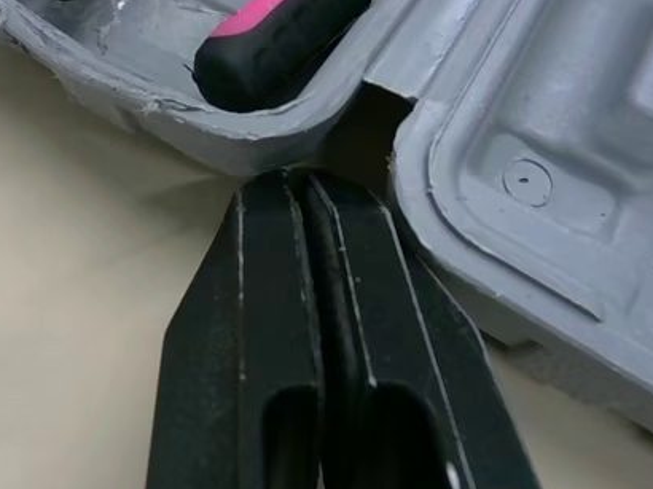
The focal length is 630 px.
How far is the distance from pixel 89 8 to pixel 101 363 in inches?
2.41

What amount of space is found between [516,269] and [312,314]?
0.027 metres

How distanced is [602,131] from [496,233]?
0.040 metres

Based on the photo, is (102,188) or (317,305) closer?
(317,305)

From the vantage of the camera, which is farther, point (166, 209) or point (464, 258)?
point (166, 209)

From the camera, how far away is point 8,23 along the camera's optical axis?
83 mm

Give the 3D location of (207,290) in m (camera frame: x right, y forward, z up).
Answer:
(-0.012, 0.065, -0.005)

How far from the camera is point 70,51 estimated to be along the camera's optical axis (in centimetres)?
8.2

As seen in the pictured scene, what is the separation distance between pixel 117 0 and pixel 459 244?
0.074 meters

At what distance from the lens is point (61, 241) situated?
9.9 centimetres

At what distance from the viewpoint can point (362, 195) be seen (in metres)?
0.079

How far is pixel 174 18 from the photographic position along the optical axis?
4.14 inches

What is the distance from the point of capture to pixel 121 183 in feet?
0.331

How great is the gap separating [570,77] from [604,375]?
0.177 ft

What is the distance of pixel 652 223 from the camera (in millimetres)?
101

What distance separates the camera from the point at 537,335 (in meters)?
0.078

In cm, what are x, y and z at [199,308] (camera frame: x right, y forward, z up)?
(-1.3, 6.3, -0.6)

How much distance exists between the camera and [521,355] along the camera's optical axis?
0.089 meters

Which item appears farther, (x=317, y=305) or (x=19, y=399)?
(x=19, y=399)

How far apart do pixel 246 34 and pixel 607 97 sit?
61mm

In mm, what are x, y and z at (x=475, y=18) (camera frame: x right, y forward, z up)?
(21, 88, 32)
